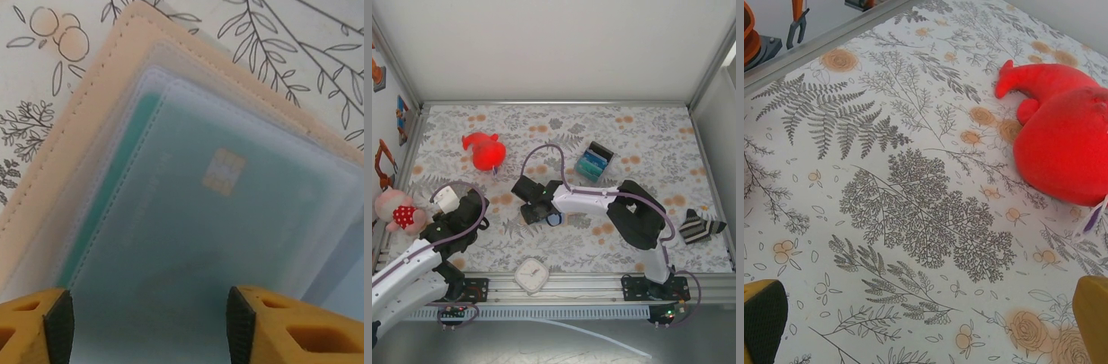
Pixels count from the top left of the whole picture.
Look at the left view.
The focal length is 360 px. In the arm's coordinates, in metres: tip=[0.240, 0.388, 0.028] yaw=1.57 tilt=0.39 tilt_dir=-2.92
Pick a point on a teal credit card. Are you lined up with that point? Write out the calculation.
Teal credit card: at (237, 223)
Spot straight below the gripper: (153, 288)
Gap right in the picture ~ 0.024 m
Gap up in the picture ~ 0.019 m
Picture right, in the arm's axes = (cos(yaw), sin(yaw)) = (cos(1.57), sin(1.57)) = (0.001, 1.000)
Picture up, in the arm's axes = (-sin(yaw), cos(yaw)) = (-1.000, 0.001)
Move = gap right * picture right + gap up * picture up = 0.024 * (0.001, 1.000) + 0.019 * (-1.000, 0.001) = (-0.019, 0.024) m
Target = tip + move = (0.240, 0.388) + (-0.019, 0.024) = (0.221, 0.412) m
Distance to move = sqrt((-0.019)**2 + 0.024**2) = 0.031 m
Lined up (within 0.02 m)? 0.031 >= 0.02, so no
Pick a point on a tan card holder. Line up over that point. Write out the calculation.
Tan card holder: at (129, 115)
Spot straight below the gripper: (153, 288)
Gap right in the picture ~ -0.006 m
Gap up in the picture ~ 0.050 m
Picture right, in the arm's axes = (cos(yaw), sin(yaw)) = (cos(1.57), sin(1.57)) = (0.001, 1.000)
Picture up, in the arm's axes = (-sin(yaw), cos(yaw)) = (-1.000, 0.001)
Move = gap right * picture right + gap up * picture up = -0.006 * (0.001, 1.000) + 0.050 * (-1.000, 0.001) = (-0.050, -0.006) m
Target = tip + move = (0.240, 0.388) + (-0.050, -0.006) = (0.190, 0.382) m
Distance to move = sqrt((-0.050)**2 + (-0.006)**2) = 0.050 m
Already lined up (within 0.02 m)? 0.050 >= 0.02, so no
